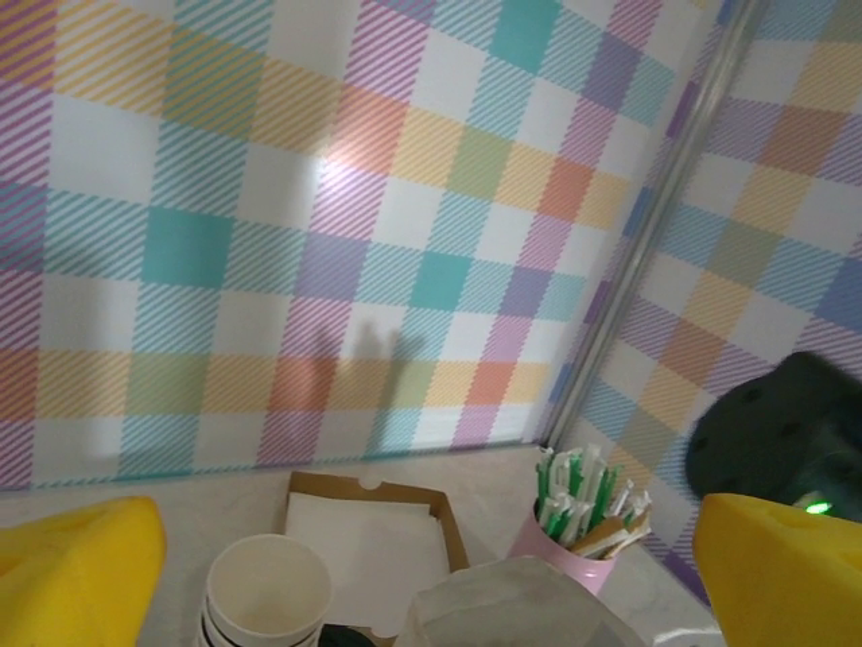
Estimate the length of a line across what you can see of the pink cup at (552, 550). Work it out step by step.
Physical size ≈ 9.8 cm
Edge pixels: (519, 534), (607, 578)
Size in the image = sqrt((607 - 519)^2 + (578 - 534)^2) = 98 px
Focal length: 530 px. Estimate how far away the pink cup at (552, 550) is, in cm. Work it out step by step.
Depth = focal length * physical size / size in the image = 530 * 9.8 / 98 = 53.0 cm
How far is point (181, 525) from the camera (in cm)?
61.1
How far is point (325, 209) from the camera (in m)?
0.65
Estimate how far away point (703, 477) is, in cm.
20.3
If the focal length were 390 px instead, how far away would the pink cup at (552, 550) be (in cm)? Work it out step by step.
Depth = focal length * physical size / size in the image = 390 * 9.8 / 98 = 39.0 cm
